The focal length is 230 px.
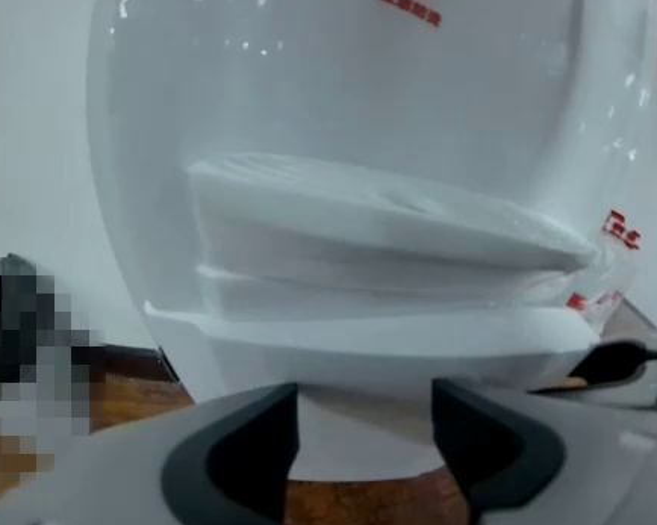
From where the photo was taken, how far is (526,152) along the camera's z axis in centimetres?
9.5

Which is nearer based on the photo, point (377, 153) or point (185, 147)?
point (185, 147)

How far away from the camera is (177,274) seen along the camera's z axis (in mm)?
74

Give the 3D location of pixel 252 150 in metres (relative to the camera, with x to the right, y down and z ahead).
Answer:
(-0.026, -0.037, 0.071)

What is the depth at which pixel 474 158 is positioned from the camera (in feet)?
0.313

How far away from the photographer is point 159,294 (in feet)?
0.259

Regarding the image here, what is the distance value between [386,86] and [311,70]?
0.098 ft

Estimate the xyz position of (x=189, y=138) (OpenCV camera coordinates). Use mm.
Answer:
(-40, -35, 56)

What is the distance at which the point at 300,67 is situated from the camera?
6.5cm

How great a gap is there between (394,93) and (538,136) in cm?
9.4

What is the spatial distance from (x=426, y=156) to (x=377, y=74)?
4.1 cm

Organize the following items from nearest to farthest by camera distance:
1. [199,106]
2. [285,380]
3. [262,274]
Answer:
1. [199,106]
2. [262,274]
3. [285,380]

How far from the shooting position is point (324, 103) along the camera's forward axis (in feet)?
0.247

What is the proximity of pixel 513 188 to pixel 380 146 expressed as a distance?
0.293ft

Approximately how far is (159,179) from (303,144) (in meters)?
0.050

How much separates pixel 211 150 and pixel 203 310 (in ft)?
0.234

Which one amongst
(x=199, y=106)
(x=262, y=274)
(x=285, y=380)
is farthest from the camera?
(x=285, y=380)

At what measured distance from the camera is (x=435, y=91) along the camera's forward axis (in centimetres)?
7.7

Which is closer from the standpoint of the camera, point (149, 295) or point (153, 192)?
point (153, 192)

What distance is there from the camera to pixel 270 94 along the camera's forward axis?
0.066 metres

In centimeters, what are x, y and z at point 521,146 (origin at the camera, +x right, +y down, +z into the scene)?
(10.4, -6.6, 9.3)

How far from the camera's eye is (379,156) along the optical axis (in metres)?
0.090

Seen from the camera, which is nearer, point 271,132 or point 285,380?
point 271,132
